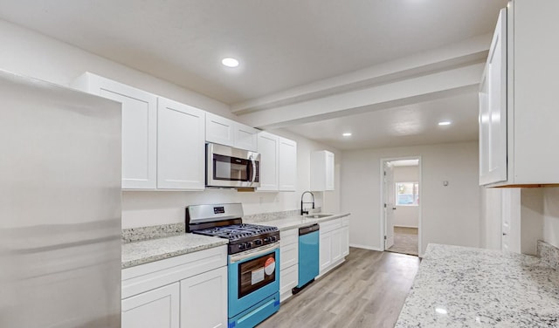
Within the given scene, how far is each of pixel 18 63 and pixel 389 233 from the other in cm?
694

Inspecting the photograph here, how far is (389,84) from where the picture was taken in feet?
8.10

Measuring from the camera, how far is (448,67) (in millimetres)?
2176

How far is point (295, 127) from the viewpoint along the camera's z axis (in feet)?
14.3

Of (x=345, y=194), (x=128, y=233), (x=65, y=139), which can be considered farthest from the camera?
(x=345, y=194)

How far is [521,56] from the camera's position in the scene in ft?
3.21

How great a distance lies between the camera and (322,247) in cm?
424

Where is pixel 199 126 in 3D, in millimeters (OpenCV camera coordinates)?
(-789, -375, 2652)

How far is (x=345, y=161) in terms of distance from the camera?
675cm

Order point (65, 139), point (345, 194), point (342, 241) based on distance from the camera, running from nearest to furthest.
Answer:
point (65, 139) < point (342, 241) < point (345, 194)

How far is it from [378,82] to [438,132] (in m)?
2.76

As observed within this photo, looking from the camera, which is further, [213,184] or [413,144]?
[413,144]

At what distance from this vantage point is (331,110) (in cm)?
283

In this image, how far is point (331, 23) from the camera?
1748mm

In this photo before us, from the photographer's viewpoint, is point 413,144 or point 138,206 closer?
point 138,206

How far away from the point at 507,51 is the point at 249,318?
9.07ft

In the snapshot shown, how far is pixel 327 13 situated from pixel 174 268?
2045mm

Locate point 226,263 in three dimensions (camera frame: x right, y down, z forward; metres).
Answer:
(-0.48, 0.90, 2.42)

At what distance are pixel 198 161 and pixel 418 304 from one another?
83.8 inches

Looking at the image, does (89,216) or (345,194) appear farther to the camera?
(345,194)

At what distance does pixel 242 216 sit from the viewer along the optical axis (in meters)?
3.47

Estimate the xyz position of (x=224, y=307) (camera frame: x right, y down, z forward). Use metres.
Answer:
(-0.48, 1.27, 2.37)

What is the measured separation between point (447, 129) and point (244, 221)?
3.57 m
